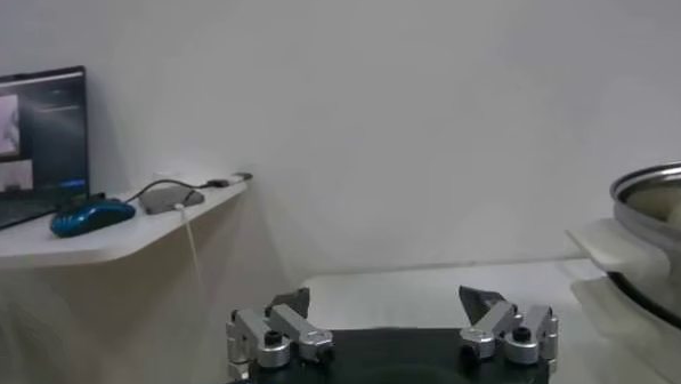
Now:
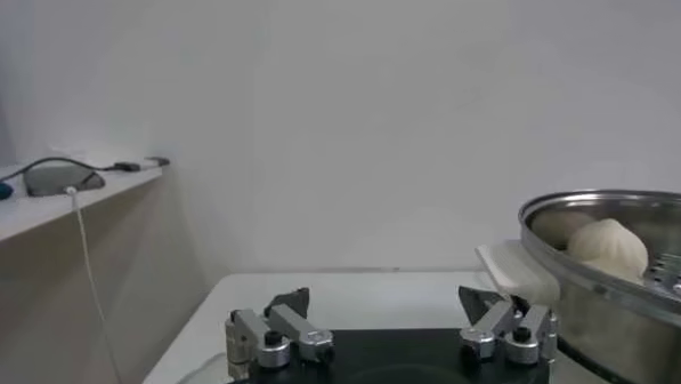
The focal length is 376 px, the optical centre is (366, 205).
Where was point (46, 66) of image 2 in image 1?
[147, 102]
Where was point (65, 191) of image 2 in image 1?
[174, 207]
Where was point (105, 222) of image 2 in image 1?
[201, 235]
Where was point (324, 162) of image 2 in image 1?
[395, 162]
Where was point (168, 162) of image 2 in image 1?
[251, 176]
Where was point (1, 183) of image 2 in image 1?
[127, 205]
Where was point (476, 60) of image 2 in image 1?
[542, 41]
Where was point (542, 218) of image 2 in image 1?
[637, 194]
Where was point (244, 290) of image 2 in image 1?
[329, 290]
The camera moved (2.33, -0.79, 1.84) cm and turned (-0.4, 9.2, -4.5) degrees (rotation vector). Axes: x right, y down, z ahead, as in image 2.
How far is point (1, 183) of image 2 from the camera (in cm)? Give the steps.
Same point in image 1: (127, 205)
Lens distortion: small
Corrected for the turn = (127, 205) rotated by (0.4, -9.2, 4.5) degrees = (33, 178)
Disparity in x = 33 - 1 = 32 px
Pixels from centre = 33 - 366 = -333 px
Depth = (focal length × move right - pixels from centre × move ahead) / disparity = (376 × 2.33 - (-333) × 1.84) / 32 = (876.08 - (-612.72)) / 32 = 1488.8 / 32 = 46.5 cm
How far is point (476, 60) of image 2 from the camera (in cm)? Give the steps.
Same point in image 1: (542, 41)
Lens distortion: small
Corrected for the turn = (542, 41) rotated by (0.4, -9.2, 4.5) degrees = (485, 59)
Disparity in x = 485 - 476 = 9 px, too small to triangulate
Depth ≈ 62.2 cm
